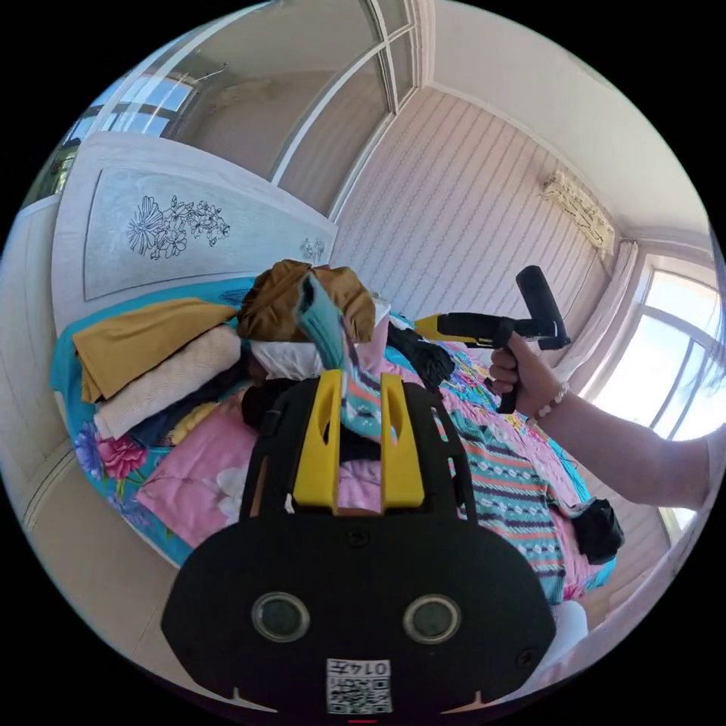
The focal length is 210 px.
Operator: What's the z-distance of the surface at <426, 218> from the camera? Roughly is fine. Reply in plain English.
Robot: That's 1.9 m.
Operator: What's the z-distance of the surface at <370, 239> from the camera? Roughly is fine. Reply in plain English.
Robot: That's 2.1 m.
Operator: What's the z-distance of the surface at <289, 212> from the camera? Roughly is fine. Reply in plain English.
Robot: That's 1.1 m.
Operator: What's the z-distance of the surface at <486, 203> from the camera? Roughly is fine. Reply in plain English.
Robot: That's 1.6 m.
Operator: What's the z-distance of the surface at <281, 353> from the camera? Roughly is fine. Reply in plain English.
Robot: That's 0.5 m.
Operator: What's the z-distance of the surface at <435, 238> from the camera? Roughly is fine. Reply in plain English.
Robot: That's 1.9 m.
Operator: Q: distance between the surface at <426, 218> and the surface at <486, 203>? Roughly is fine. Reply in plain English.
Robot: 0.7 m or so.
